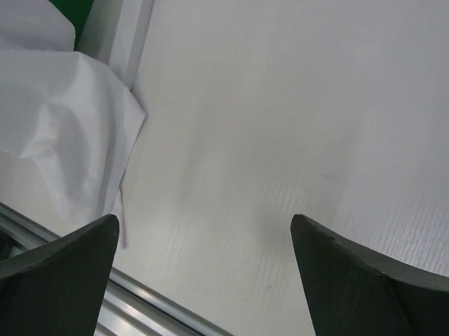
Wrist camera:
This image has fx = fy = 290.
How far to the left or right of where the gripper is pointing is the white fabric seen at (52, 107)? Left: 17.7 cm
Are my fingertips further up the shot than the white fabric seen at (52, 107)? No
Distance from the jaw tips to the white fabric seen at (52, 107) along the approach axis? Approximately 19.5 cm
